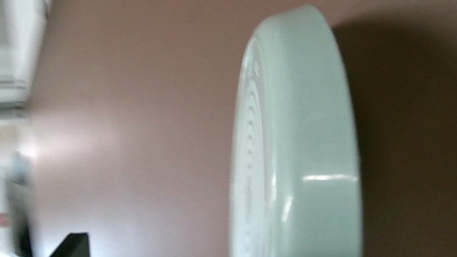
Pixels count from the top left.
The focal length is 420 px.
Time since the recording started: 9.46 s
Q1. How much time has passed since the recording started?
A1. 9.46 seconds have passed since the recording started.

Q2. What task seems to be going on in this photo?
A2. The camera seems to be close to a pale green object on a brown surface, perhaps to reach for it, but the exact task isn't clear.

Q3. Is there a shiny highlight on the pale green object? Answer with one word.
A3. Yes

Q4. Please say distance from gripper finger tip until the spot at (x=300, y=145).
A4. Roughly 7.5 centimeters.

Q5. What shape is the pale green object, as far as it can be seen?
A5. It looks like a thick disc or oval with a rounded edge, seen at an angle and cut off by the bottom of the photo.

